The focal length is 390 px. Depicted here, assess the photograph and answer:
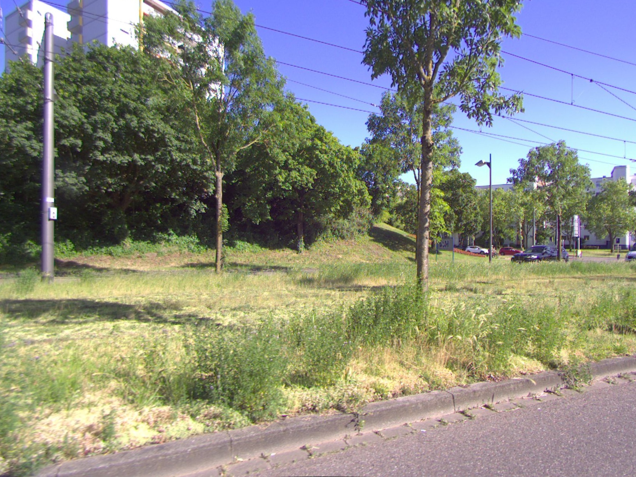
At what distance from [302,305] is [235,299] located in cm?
153

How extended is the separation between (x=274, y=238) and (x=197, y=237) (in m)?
5.91

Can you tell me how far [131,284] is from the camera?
424 inches

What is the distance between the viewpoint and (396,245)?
121ft

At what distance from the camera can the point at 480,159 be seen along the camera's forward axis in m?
22.3

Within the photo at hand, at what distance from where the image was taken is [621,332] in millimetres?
5436

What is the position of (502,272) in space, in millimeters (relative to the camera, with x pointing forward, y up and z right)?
(16066, -1374, 7640)

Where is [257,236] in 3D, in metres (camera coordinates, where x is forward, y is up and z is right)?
(30.99, 0.12, -4.78)

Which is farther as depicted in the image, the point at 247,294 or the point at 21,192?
the point at 21,192

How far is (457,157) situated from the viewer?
1975 centimetres

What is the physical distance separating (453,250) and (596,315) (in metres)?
36.5

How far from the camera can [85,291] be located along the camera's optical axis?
999 cm

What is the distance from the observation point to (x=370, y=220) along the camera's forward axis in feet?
140

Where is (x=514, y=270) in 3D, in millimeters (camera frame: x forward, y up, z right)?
(16569, -1335, 8395)

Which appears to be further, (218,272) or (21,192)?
(21,192)

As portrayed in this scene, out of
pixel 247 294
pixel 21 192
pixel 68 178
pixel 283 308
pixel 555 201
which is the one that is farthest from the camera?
pixel 21 192

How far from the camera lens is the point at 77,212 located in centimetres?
2568

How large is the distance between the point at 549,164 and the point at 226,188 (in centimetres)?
2416

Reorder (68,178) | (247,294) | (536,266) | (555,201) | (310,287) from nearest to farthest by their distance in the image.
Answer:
(247,294) → (310,287) → (536,266) → (68,178) → (555,201)

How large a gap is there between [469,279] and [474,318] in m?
9.41

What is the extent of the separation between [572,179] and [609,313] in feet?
69.8

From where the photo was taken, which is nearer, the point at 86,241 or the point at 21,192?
the point at 86,241

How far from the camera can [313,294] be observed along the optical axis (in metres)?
10.1
